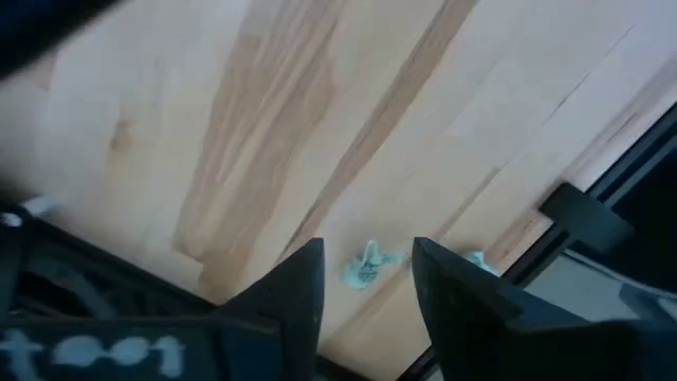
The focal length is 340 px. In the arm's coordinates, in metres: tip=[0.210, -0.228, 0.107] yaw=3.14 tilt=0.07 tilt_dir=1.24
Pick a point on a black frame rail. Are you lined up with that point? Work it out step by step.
Black frame rail: pixel (592, 212)
Spot straight below the gripper: (362, 151)
Offset right in the picture ≈ 0.145 m
Offset up in the picture ≈ -0.035 m
Picture right, in the arm's axes = (cos(yaw), sin(yaw)) = (cos(3.14), sin(3.14)) = (-1.000, 0.002)
Picture up, in the arm's axes = (-sin(yaw), cos(yaw)) = (-0.002, -1.000)
Move = offset right × picture right + offset up × picture up = 0.145 × (-1.000, 0.002) + (-0.035) × (-0.002, -1.000) = (-0.145, 0.035) m
Target = tip + move = (0.210, -0.228) + (-0.145, 0.035) = (0.065, -0.193) m
Distance to move = √((-0.145)² + 0.035²) = 0.149 m
Lined up (within 0.02 m)? 0.149 ≥ 0.02, so no
